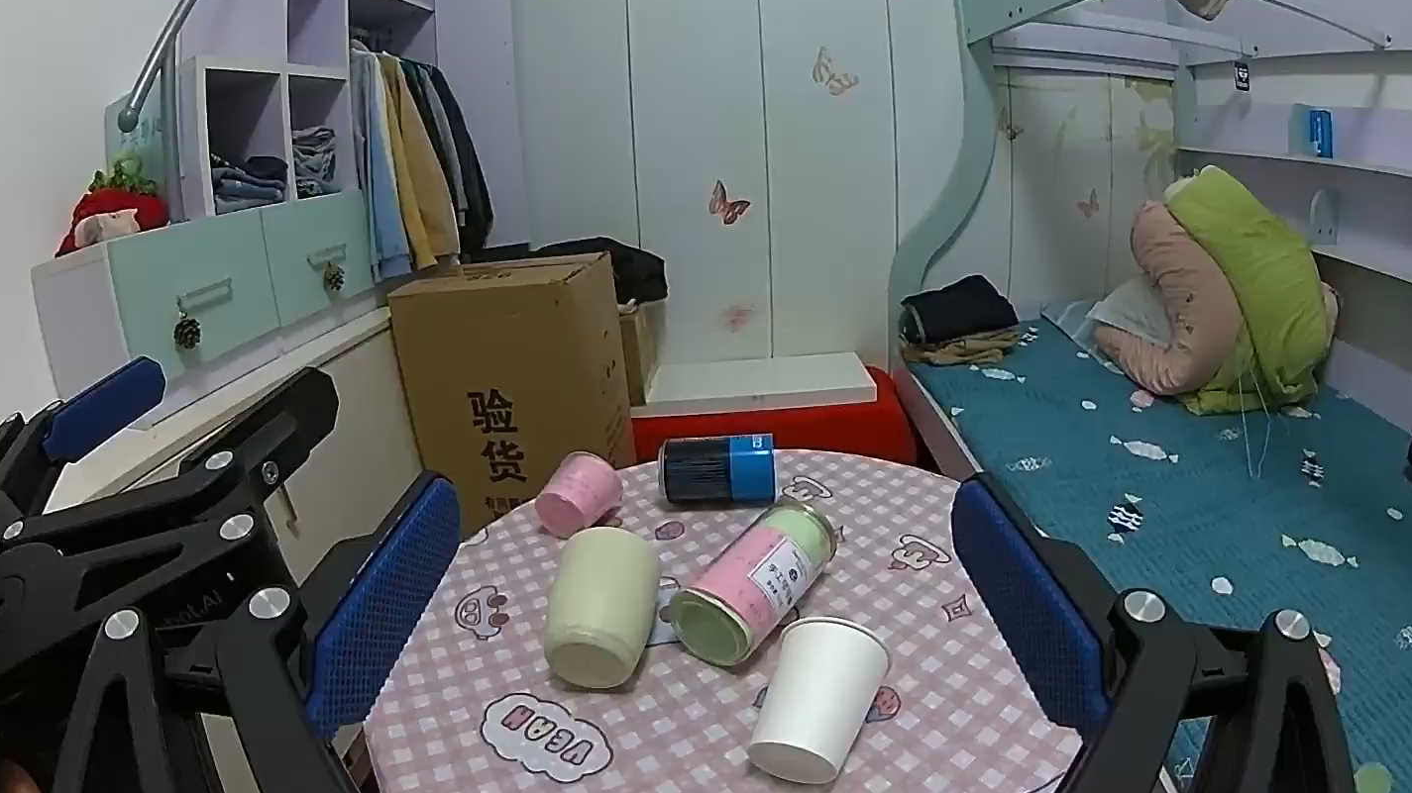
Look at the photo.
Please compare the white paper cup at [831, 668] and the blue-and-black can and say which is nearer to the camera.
The white paper cup
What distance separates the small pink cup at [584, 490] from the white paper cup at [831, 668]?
31.1 cm
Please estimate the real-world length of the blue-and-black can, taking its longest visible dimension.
10.8 cm
